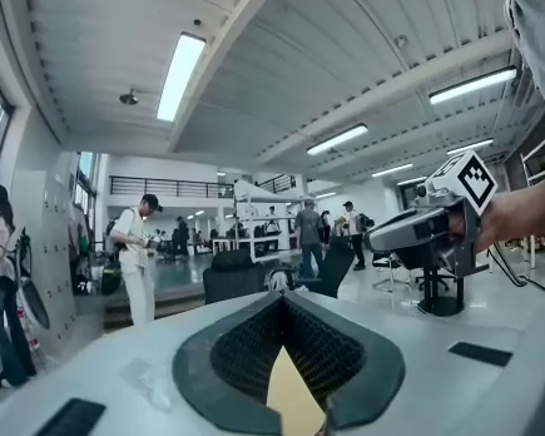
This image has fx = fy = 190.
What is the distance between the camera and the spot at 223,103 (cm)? The depth of the spot at 223,103 is 227 cm.
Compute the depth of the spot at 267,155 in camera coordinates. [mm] The spot at 267,155 is at a depth of 4019 mm.
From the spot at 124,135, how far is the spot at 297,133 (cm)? The spot at 124,135 and the spot at 297,133 sit about 304 cm from each other.
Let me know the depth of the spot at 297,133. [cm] The range from the camera to the spot at 297,133 is 324 cm.
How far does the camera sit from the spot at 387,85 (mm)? Looking through the camera, the spot at 387,85 is about 1907 mm away.
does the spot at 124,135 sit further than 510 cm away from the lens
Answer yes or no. No
